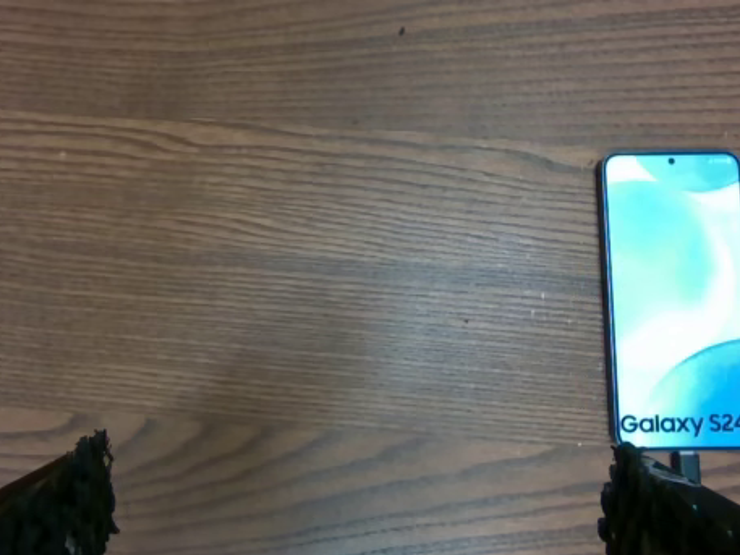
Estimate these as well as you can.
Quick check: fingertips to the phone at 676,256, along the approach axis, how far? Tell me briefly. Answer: About 18.8 cm, forward only.
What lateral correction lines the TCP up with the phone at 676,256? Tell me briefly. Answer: It's 16.5 cm to the right.
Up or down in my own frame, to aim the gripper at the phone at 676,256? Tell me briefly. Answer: You'd move down.
